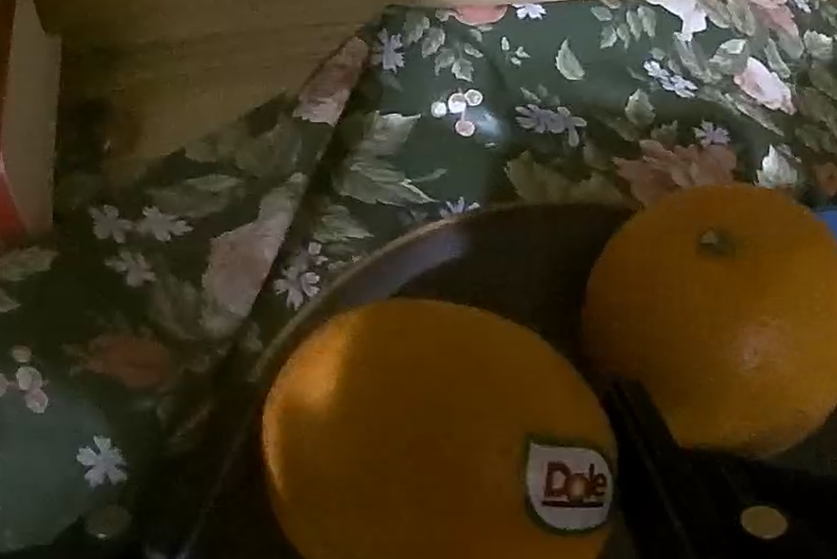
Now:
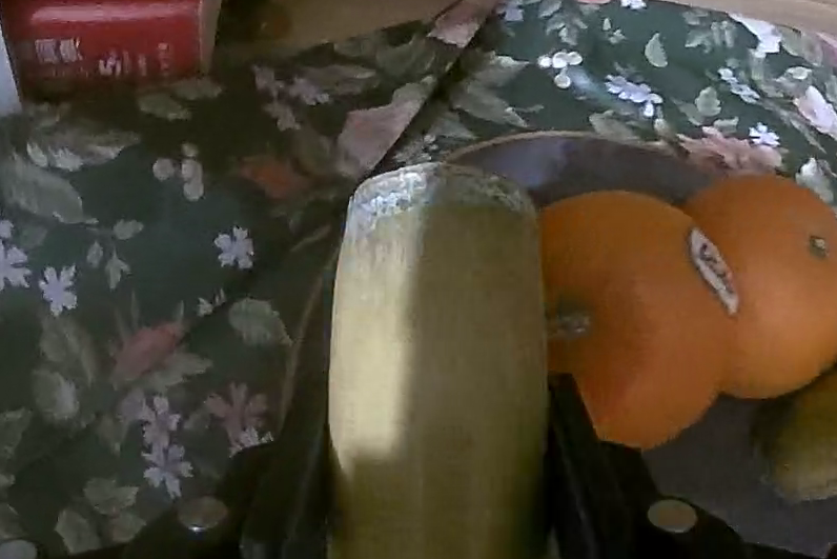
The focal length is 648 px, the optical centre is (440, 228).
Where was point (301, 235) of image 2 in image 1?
[176, 423]
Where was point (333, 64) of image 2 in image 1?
[188, 179]
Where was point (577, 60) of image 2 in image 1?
[478, 99]
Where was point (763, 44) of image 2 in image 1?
[688, 24]
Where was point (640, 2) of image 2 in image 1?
[539, 9]
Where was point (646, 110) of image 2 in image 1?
[569, 139]
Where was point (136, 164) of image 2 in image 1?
out of view
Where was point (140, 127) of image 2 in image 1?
out of view
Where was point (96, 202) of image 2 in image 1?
out of view
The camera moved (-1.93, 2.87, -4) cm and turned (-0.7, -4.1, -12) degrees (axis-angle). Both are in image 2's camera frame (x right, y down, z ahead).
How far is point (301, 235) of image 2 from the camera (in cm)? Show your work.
Match in image 1: (176, 423)
Lens distortion: too large to triangulate
Depth by eye ≈ 17.9 cm
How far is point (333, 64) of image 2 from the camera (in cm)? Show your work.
Match in image 1: (188, 179)
Lens distortion: too large to triangulate
Depth by eye ≈ 23.3 cm
